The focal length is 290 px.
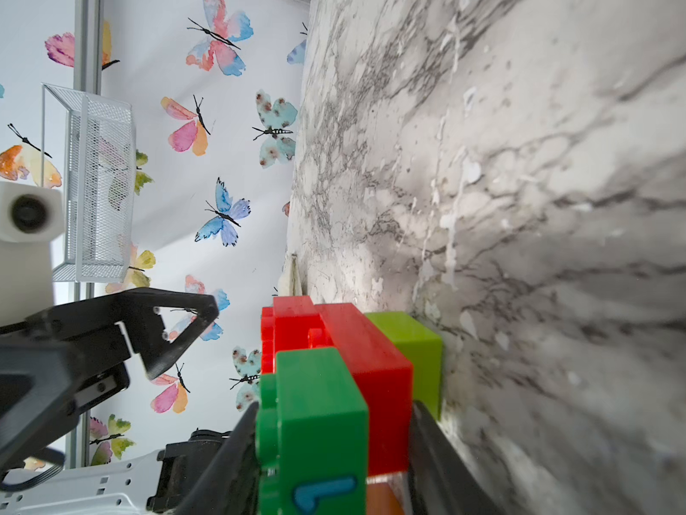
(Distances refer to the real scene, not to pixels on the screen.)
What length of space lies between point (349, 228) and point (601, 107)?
16.1cm

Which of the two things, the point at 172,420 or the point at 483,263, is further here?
the point at 172,420

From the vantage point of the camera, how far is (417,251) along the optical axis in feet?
0.42

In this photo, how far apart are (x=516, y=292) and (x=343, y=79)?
0.838 ft

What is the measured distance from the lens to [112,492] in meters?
0.32

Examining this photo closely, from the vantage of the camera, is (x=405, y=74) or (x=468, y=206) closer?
(x=468, y=206)

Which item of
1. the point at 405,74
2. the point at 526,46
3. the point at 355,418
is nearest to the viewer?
the point at 355,418

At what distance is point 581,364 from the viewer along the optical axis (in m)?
0.07

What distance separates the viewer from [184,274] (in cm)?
64.2

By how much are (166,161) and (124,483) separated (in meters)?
0.52

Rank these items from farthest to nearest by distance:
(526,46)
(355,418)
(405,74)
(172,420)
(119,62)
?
(172,420)
(119,62)
(405,74)
(526,46)
(355,418)

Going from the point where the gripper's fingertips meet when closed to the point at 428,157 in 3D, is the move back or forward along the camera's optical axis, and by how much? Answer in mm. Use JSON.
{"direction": "forward", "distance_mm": 31}

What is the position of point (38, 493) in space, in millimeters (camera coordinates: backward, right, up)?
(-313, -349, -251)

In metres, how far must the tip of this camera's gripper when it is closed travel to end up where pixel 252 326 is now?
0.66

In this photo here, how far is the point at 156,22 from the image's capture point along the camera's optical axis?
1.771 ft

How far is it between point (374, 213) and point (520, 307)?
108 millimetres

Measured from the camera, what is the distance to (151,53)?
0.55 meters

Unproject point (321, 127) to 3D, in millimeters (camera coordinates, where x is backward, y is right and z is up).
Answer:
(-351, -27, 148)

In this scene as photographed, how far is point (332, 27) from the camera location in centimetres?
33.1

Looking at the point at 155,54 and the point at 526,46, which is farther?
the point at 155,54

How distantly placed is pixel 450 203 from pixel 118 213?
634mm

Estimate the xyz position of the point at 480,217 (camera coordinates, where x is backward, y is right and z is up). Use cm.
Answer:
(-9.6, 4.4, 1.2)

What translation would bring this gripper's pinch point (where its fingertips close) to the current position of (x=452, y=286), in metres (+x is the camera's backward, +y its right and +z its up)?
(-0.010, 0.043, 0.040)

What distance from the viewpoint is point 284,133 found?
644 mm

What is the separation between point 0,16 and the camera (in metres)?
0.47

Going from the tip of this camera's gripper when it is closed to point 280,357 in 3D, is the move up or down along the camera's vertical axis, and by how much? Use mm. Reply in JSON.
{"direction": "up", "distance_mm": 23}
